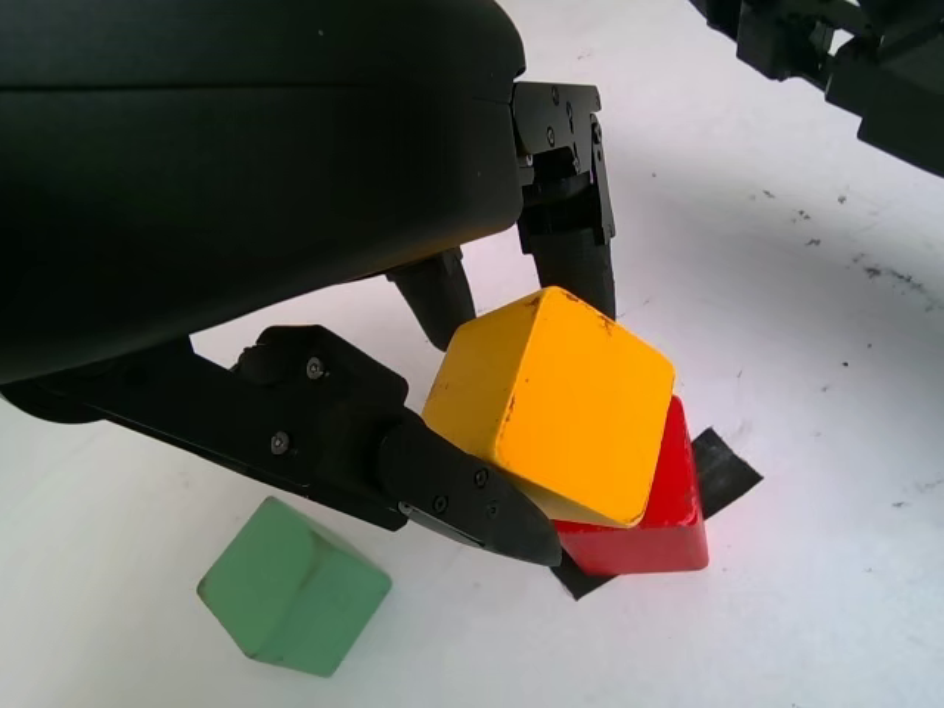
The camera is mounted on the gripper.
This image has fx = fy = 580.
Q1. If I exchange the positions of the red block at pixel column 667, row 542 and the green block at pixel column 292, row 593, which way does the red block at pixel column 667, row 542 travel in this photo, left or right?
A1. left

Q2. Which would a vertical shutter slit moving right-to-left across the frame expose last, the green block at pixel column 292, row 593 or the red block at pixel column 667, row 542?
A2. the green block

